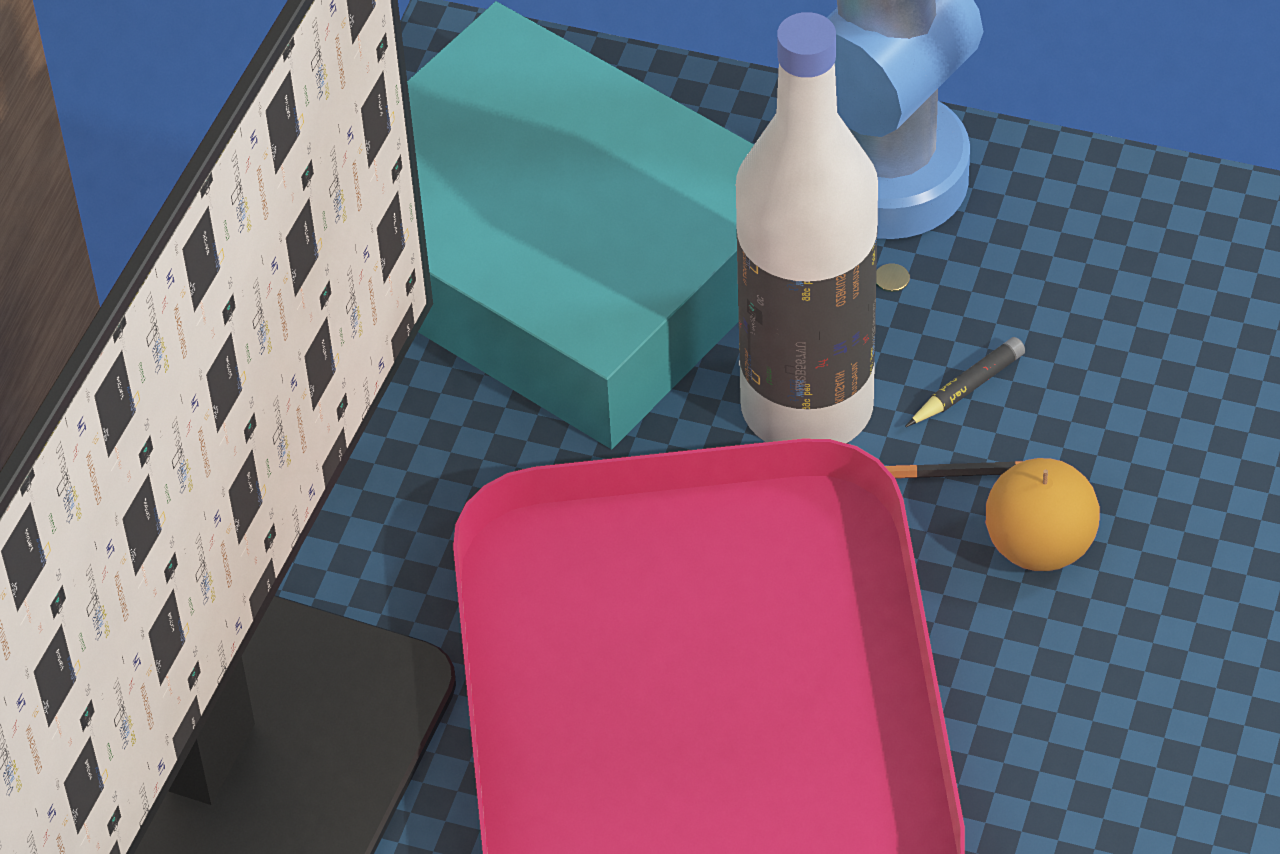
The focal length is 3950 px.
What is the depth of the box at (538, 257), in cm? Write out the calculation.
Physical span ≈ 20.0 cm
Edges: (473, 365), (644, 84)
Span in the image = √((644 − 473)² + (365 − 84)²) = 329 px
Distance from the camera = focal length × physical span / span in the image = 3950 × 20.0 / 329 = 240.1 cm
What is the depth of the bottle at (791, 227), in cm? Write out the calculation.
Physical span ≈ 7.4 cm
Edges: (737, 227), (876, 227)
Span in the image = 876 − 737 = 139 px
Distance from the camera = focal length × physical span / span in the image = 3950 × 7.4 / 139 = 210.3 cm
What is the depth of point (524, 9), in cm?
368.1
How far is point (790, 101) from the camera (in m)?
2.041
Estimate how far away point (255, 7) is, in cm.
369.5
